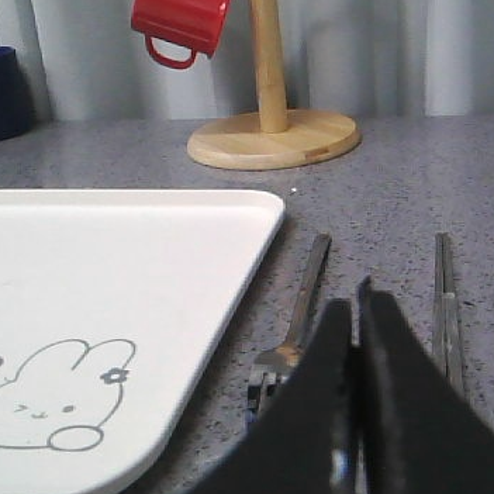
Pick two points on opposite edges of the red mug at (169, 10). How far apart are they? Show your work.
Real size ~ 6.8 cm
Endpoints: (133, 1), (223, 25)
Apparent size = sqrt((223 - 133)**2 + (25 - 1)**2) = 93 px
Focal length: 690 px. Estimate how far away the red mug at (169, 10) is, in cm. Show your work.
Distance = focal length * real size / apparent size = 690 * 6.8 / 93 = 50.5 cm
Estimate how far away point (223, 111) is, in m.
0.702
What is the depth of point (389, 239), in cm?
41.3
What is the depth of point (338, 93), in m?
0.681
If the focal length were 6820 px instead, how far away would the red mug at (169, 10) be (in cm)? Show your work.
Distance = focal length * real size / apparent size = 6820 * 6.8 / 93 = 498.7 cm
